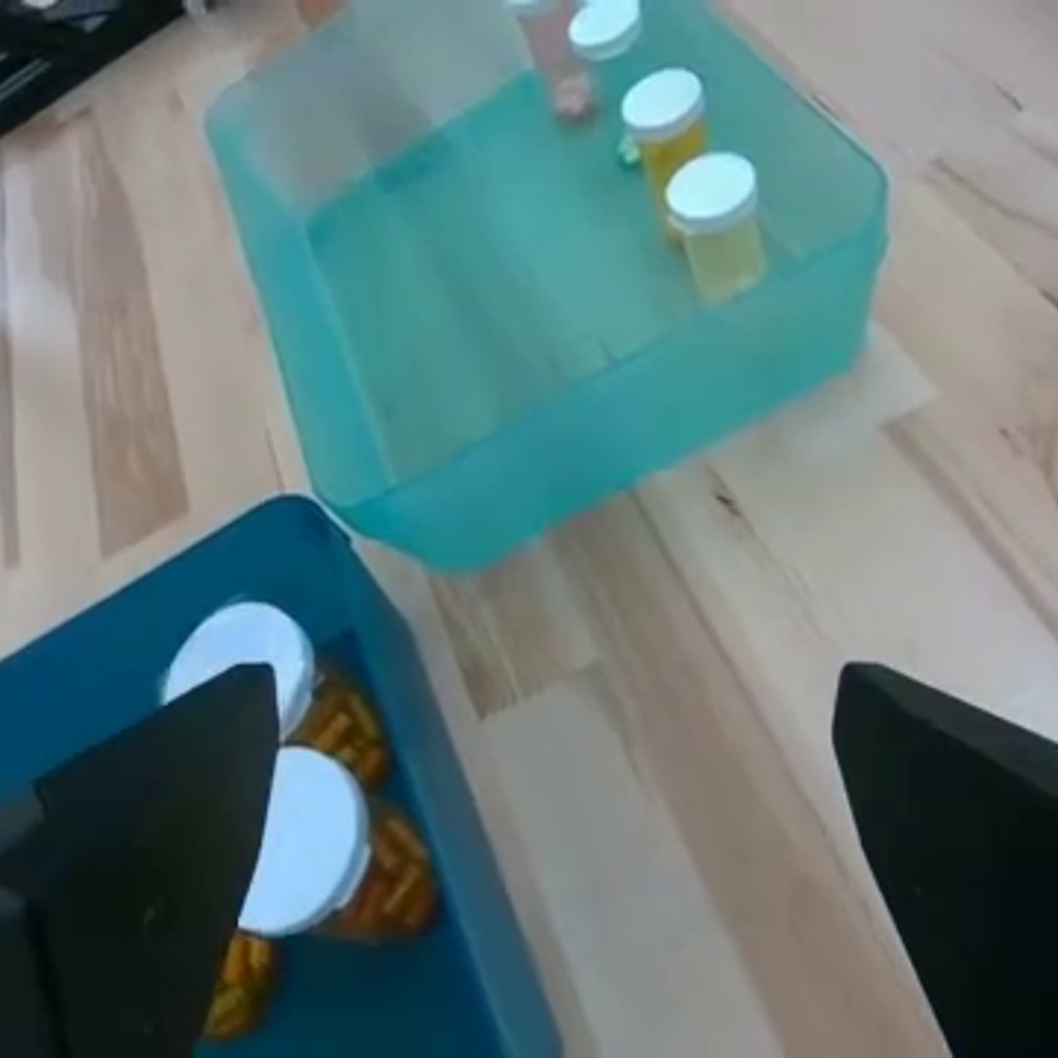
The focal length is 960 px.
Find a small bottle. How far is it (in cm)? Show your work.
Position in the image: (715, 186)
Opposite edges: (683, 232), (759, 223)
Apparent size = sqrt((759 - 683)^2 + (232 - 223)^2) = 77 px
Physical size: about 2.4 cm
Distance from the camera = focal length * physical size / apparent size = 960 * 2.4 / 77 = 29.9 cm
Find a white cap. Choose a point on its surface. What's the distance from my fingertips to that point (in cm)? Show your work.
Where the fingertips would meet: at (555, 706), depth: about 10.9 cm
White cap: at (315, 839), depth: about 23.7 cm
Ahead = object depth - fingertip depth = 23.7 - 10.9 = 12.8 cm
Right of the fingertips: about -4.7 cm
Down from the fingertips: about 5.5 cm
Total distance = sqrt(ahead^2 + right^2 + down^2) = sqrt(12.8^2 + (-4.7)^2 + 5.5^2) = 14.7 cm
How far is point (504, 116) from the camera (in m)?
0.451
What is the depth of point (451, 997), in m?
0.276
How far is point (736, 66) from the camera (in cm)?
31.8
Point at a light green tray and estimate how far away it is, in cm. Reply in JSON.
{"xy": [512, 368], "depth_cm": 37.5}
